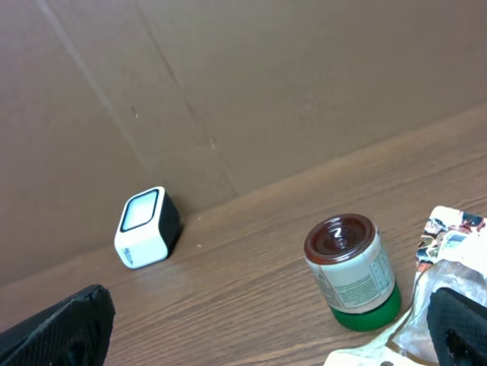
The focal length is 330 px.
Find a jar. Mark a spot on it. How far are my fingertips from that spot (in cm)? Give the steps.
Where the fingertips would meet: pixel (272, 302), depth: about 9.5 cm
Jar: pixel (347, 258), depth: about 24.9 cm
Ahead = object depth - fingertip depth = 24.9 - 9.5 = 15.4 cm
Right of the fingertips: about 5.6 cm
Down from the fingertips: about 2.3 cm
Straight-line distance = sqrt(ahead^2 + right^2 + down^2) = sqrt(15.4^2 + 5.6^2 + 2.3^2) = 16.5 cm
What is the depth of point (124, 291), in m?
0.52
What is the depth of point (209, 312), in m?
0.39
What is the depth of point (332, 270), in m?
0.25
